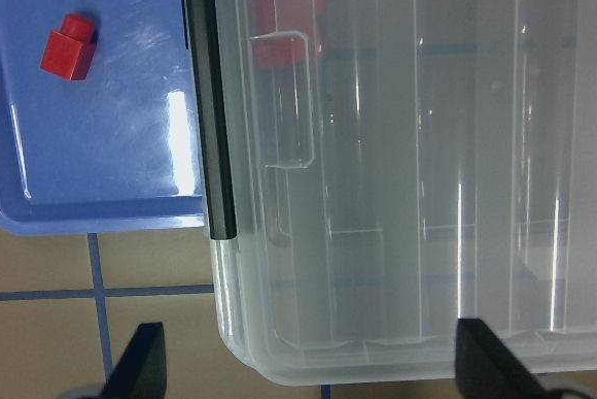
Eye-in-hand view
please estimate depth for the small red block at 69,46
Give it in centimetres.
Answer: 43.7 cm
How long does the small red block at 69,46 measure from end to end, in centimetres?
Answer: 6.0 cm
